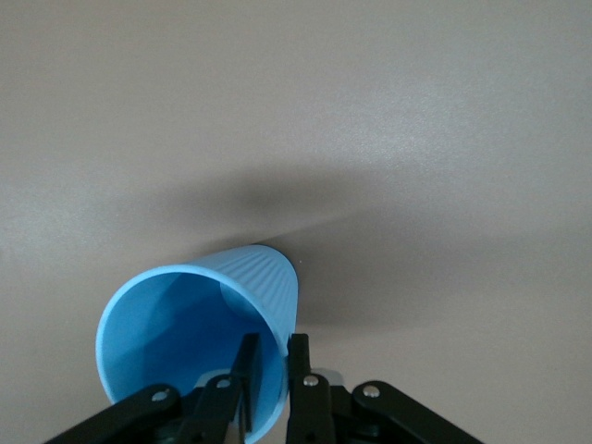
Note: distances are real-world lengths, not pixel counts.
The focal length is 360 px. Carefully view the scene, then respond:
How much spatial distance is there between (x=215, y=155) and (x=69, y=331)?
17.9 centimetres

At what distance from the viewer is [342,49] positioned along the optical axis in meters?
0.218

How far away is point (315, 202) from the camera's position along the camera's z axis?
234 mm

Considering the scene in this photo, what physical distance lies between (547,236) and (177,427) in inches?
9.02

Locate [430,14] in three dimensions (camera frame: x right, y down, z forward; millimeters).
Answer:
(78, -123, 209)

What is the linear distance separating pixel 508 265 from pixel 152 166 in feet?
0.798

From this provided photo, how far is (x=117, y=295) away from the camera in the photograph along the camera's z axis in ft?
0.469

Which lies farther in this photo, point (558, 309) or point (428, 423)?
point (558, 309)

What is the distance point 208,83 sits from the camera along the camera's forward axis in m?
0.230

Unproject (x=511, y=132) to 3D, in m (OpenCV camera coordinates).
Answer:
(0.128, -0.055, 0.214)

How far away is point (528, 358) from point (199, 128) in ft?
0.870

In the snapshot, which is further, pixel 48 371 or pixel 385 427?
pixel 48 371

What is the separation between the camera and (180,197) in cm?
24.5

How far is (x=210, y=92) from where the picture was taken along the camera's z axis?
9.11 inches

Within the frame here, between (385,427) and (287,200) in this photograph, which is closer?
(385,427)

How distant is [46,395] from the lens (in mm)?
284

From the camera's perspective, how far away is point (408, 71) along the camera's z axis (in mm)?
215

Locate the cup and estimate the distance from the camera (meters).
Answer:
(200, 333), 0.208 meters
